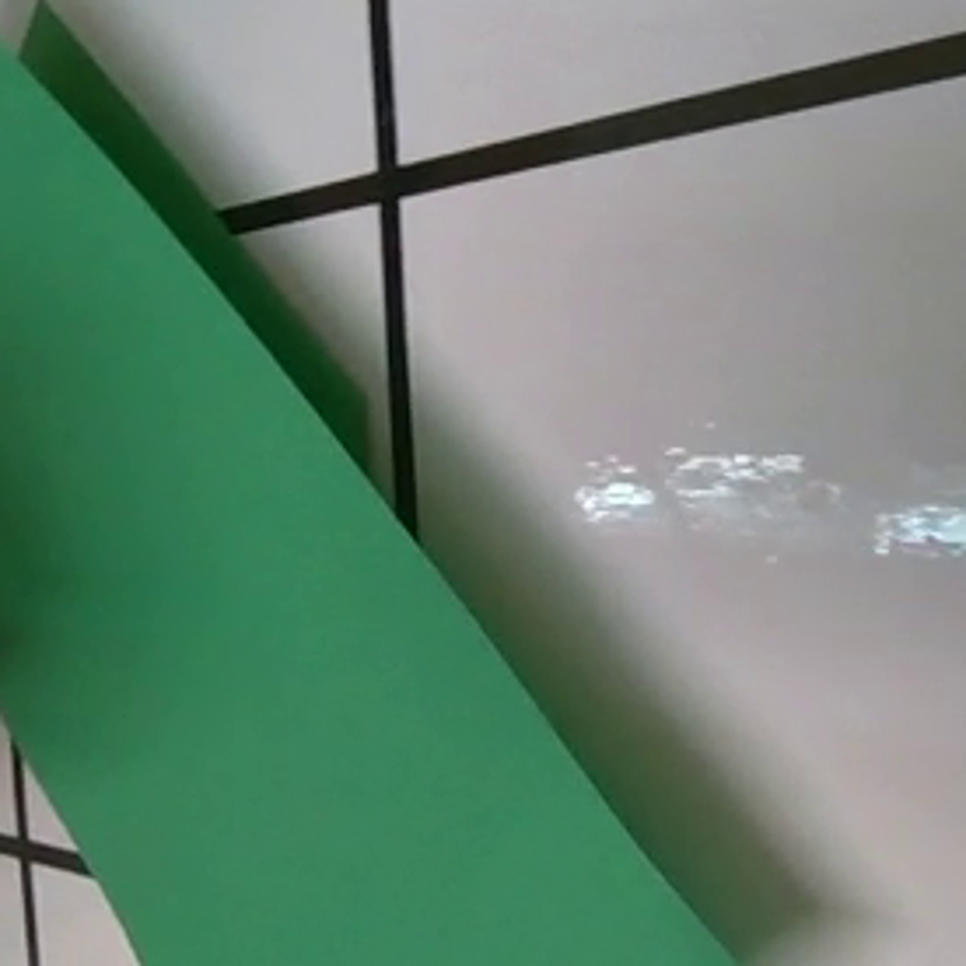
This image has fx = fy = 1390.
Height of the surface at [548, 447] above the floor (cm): 0.0
